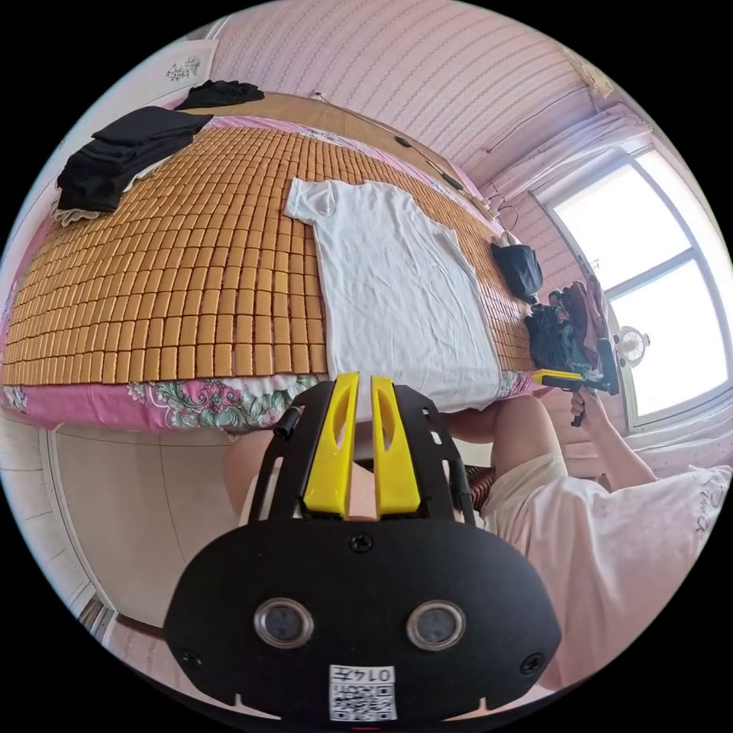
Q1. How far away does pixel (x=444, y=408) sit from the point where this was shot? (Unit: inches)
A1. 18.8

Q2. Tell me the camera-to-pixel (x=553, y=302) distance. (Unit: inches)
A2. 27.2

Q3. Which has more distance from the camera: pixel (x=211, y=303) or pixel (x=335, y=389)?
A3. pixel (x=211, y=303)

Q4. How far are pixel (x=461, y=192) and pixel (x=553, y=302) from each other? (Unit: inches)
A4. 37.0

